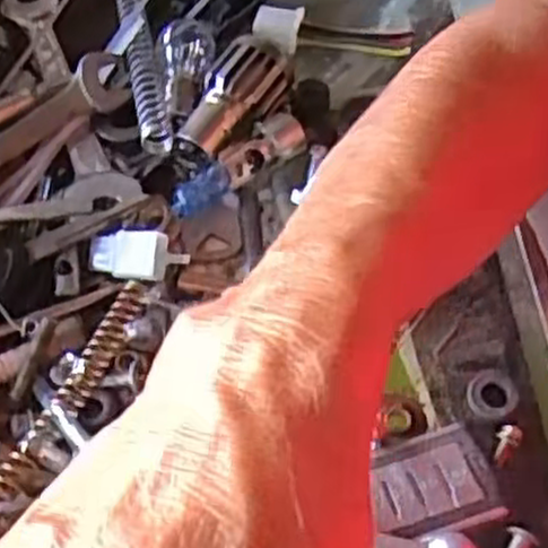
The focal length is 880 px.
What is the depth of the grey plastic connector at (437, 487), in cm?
26.8
